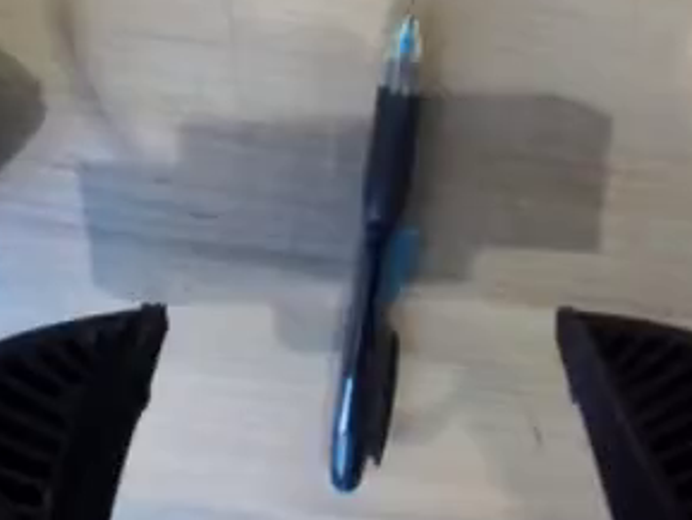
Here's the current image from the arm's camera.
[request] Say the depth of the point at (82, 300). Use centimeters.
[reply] Depth: 25 cm.
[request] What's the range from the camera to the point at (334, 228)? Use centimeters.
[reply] Approximately 23 cm.
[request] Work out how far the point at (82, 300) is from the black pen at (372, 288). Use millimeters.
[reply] About 82 mm apart.
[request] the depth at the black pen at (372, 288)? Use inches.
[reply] The depth is 9 in.
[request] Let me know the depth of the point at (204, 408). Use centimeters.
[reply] Looks like 27 cm.
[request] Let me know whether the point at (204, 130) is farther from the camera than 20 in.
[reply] no
